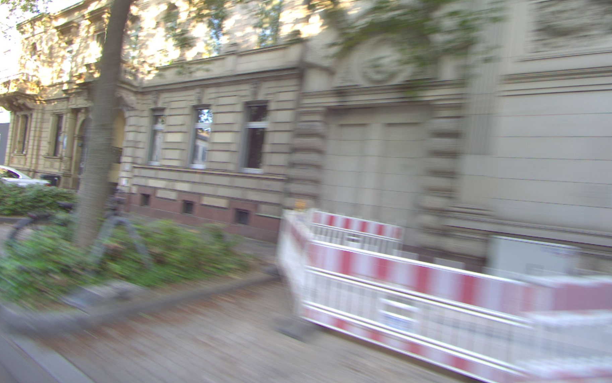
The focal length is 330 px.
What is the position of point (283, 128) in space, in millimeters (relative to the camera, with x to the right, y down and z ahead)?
(-642, -1745, 9576)

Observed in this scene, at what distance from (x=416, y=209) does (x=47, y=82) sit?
21.4 metres

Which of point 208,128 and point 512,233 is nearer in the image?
point 512,233

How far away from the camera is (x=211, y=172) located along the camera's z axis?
428 inches

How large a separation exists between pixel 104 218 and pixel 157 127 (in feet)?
32.4

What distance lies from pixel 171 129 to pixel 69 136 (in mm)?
7720

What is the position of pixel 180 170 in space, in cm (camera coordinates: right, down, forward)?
(-445, -73, 1167)

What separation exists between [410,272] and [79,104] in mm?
16586

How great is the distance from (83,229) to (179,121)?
8650 millimetres

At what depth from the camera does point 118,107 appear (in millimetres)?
4287

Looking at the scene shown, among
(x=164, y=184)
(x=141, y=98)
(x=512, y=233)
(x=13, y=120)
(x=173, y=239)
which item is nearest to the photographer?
(x=173, y=239)

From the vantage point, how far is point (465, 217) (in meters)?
6.59

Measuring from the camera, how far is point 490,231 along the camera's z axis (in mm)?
6356

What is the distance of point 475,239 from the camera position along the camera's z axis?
658 cm

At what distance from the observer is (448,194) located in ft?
23.3

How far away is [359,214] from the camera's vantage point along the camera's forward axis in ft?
27.8

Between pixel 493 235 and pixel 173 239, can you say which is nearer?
pixel 173 239

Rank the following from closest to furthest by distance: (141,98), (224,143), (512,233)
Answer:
(512,233) < (224,143) < (141,98)

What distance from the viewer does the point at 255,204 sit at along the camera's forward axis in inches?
385

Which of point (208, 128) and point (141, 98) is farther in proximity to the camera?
point (141, 98)

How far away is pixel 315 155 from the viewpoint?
8.80 meters

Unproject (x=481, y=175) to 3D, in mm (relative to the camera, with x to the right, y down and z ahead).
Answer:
(3489, -301, 6640)

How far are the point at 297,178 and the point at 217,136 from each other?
3.61 metres
